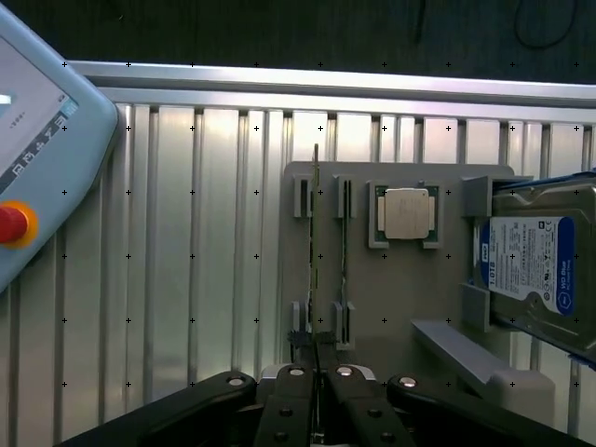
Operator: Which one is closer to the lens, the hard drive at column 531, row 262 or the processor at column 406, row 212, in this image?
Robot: Between the hard drive at column 531, row 262 and the processor at column 406, row 212, the one more in the foreground is the hard drive.
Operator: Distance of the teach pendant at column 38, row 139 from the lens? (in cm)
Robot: The distance from the camera to the teach pendant at column 38, row 139 comes out to 29.2 cm.
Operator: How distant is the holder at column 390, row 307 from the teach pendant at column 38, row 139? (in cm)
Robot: The teach pendant at column 38, row 139 and the holder at column 390, row 307 sit about 32.7 cm from each other.
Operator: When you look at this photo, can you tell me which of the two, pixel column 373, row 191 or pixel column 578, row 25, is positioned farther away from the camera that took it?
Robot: Of pixel column 373, row 191 and pixel column 578, row 25, the more remote from the camera is pixel column 578, row 25.
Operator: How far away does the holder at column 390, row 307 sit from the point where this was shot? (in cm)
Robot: Along the camera's viewing axis, the holder at column 390, row 307 is 32.7 cm out.
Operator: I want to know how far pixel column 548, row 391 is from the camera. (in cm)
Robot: The depth of pixel column 548, row 391 is 19.3 cm.
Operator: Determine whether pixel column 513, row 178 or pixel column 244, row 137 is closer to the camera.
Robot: In this photo, of pixel column 513, row 178 and pixel column 244, row 137, the one closer to the camera is pixel column 513, row 178.
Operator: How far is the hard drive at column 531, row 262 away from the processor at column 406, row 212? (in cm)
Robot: The hard drive at column 531, row 262 and the processor at column 406, row 212 are 10.0 cm apart.
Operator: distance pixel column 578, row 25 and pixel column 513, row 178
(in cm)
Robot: The distance from pixel column 578, row 25 to pixel column 513, row 178 is 137.9 cm.
